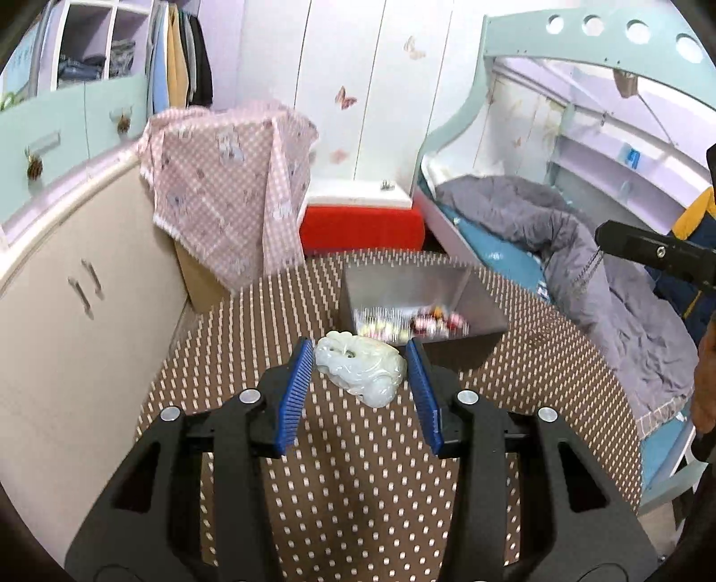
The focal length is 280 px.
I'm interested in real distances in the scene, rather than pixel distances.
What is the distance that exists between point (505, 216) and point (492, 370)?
1105mm

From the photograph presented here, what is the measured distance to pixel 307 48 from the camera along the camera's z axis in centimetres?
106.3

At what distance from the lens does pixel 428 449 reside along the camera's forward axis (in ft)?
0.623

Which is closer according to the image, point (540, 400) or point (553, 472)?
point (553, 472)

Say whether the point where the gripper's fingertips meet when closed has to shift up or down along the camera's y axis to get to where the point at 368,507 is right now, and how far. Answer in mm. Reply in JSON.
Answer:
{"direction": "down", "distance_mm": 131}

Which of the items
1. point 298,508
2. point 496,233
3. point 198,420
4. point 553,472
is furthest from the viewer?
point 496,233

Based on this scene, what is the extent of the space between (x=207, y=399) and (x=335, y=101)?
152.9 cm

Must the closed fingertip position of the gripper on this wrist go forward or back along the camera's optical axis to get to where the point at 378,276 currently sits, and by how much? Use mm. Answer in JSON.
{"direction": "forward", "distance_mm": 137}

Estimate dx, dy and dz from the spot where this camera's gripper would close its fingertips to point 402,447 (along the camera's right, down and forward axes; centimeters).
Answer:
(3.6, 10.2, 6.0)

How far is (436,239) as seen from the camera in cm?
166.2

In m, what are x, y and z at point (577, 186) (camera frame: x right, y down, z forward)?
(1.602, -0.663, 1.468)

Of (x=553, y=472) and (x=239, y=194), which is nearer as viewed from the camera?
(x=553, y=472)

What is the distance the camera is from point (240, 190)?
80.7 cm

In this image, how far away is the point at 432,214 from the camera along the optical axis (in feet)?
4.699

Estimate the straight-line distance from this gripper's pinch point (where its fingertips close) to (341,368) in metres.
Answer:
0.016

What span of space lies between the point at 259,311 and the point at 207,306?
0.989 m

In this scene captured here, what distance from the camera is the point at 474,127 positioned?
1.466 metres

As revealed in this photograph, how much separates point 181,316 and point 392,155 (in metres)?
1.429

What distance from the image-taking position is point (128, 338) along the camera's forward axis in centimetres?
59.4

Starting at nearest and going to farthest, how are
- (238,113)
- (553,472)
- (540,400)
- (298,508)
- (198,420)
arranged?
(553,472) < (198,420) < (298,508) < (540,400) < (238,113)

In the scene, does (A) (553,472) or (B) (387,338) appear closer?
(A) (553,472)

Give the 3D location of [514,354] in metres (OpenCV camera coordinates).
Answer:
(0.182, 0.090, 0.278)

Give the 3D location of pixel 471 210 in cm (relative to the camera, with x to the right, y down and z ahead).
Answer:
(54.6, -32.2, 123.9)

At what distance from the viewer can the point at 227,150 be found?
72.8 centimetres

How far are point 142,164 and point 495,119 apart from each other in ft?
6.231

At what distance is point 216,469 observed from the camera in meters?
0.047

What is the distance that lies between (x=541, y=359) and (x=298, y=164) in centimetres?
119.3
